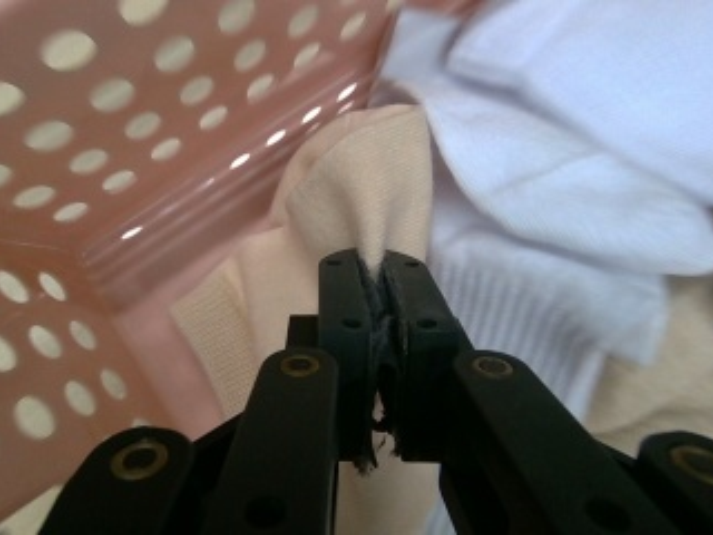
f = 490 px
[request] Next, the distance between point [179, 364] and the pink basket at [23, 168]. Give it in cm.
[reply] About 6.9 cm.
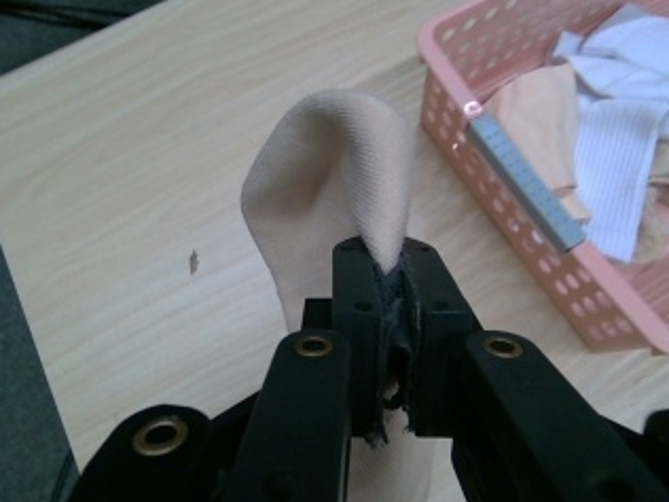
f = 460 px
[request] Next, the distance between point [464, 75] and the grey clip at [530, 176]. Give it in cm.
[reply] About 12.2 cm.
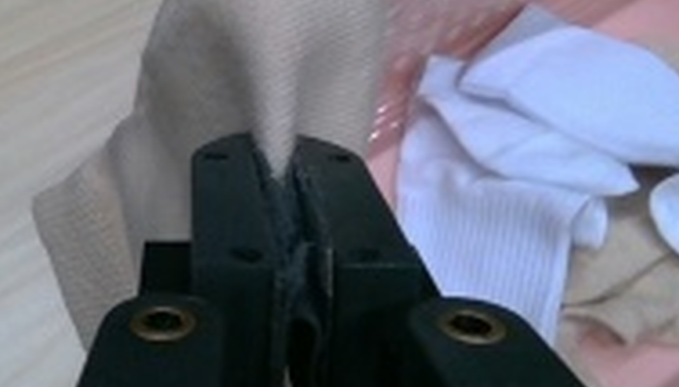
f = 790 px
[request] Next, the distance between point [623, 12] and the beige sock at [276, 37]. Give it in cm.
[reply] About 34.1 cm.
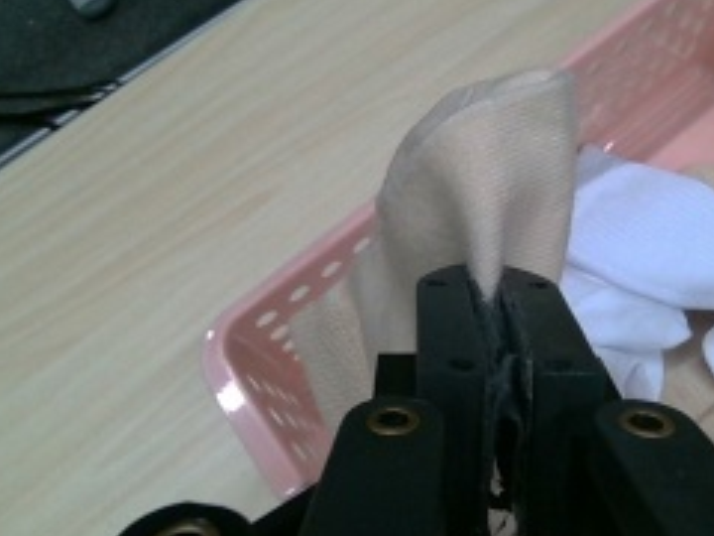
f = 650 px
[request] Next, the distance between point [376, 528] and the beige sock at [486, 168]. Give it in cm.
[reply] About 7.0 cm.
